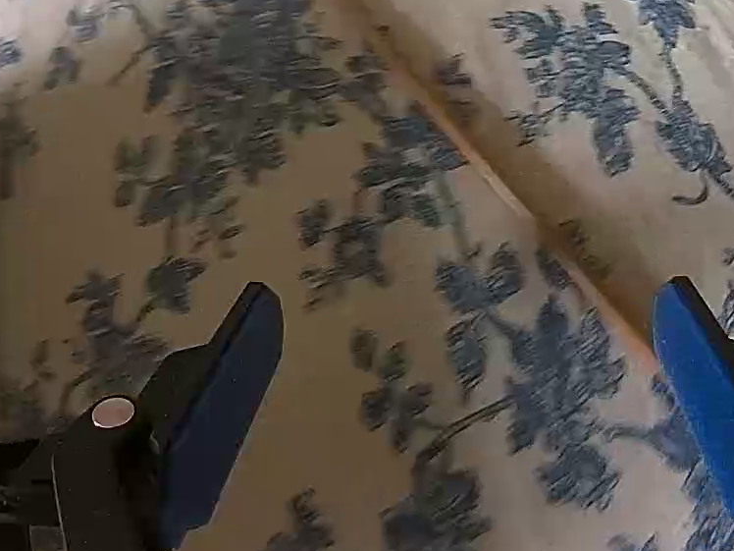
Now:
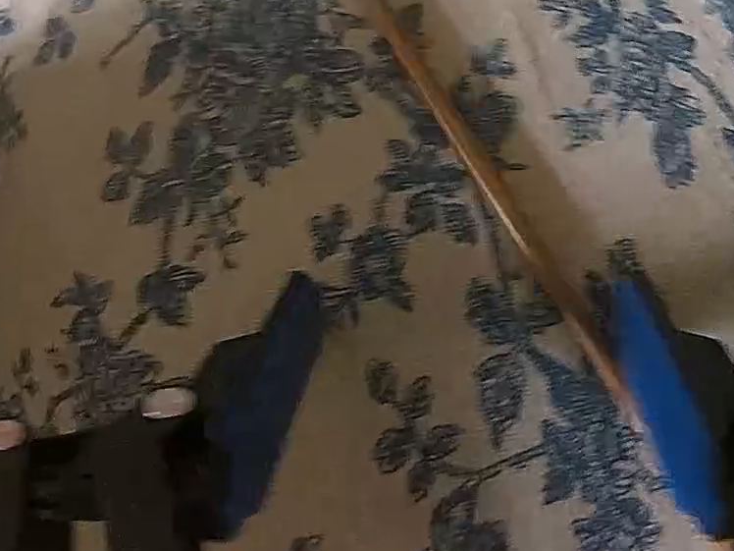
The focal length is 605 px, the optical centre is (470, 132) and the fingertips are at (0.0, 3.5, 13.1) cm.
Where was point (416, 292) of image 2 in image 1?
[390, 271]
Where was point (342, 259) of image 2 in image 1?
[326, 246]
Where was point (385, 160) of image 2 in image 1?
[360, 160]
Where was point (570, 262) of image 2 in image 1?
[525, 241]
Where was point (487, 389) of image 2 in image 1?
[456, 351]
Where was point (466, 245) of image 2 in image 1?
[432, 229]
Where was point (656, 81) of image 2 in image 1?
[595, 84]
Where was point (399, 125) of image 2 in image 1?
[372, 130]
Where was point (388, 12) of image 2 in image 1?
[360, 33]
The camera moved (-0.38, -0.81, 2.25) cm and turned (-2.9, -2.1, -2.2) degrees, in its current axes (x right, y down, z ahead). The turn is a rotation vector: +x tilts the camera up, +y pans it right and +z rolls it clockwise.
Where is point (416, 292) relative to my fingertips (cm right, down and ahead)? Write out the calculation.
Match in image 1: (390, 271)
Lens distortion: small
Corrected for the turn = (390, 271) rotated by (2.9, 2.1, 2.2) degrees = (409, 236)
Parallax in y = 236 - 292 = -56 px
Pixels from centre = 236 - 132 = 104 px
Depth = (focal length * move down - pixels from centre * move ahead) / parallax = (605 * (-0.81) - 104 * 2.25) / (-56) = (-490.05 - 234) / (-56) = -724.05 / (-56) = 12.9 cm
Right of the camera = (x - centre x) * depth / focal length = (416 - 470) * 12.9 / 605 = -1.2 cm
Down from the camera = (y - centre y) * depth / focal length = (292 - 132) * 12.9 / 605 = 3.4 cm
From the fingertips = (right, down, depth) - fingertips = (-1.2, 3.4, 12.9) - (0.0, 3.5, 13.1) = (-1.2, -0.1, -0.2) cm
Would closing now pinch that exact spot? yes
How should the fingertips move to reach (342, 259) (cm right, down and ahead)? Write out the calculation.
Match in image 1: (326, 246)
Lens distortion: small
Corrected for the turn = (326, 246) rotated by (2.9, 2.1, 2.2) degrees = (347, 209)
Parallax in y = 209 - 259 = -50 px
Pixels from centre = 209 - 132 = 77 px
Depth = (focal length * move down - pixels from centre * move ahead) / parallax = (605 * (-0.81) - 77 * 2.25) / (-50) = (-490.05 - 173.25) / (-50) = -663.3 / (-50) = 13.3 cm
Right of the camera = (x - centre x) * depth / focal length = (342 - 470) * 13.3 / 605 = -2.8 cm
Down from the camera = (y - centre y) * depth / focal length = (259 - 132) * 13.3 / 605 = 2.8 cm
From the fingertips = (right, down, depth) - fingertips = (-2.8, 2.8, 13.3) - (0.0, 3.5, 13.1) = (-2.8, -0.7, 0.2) cm
Would closing now pinch that exact spot? maybe
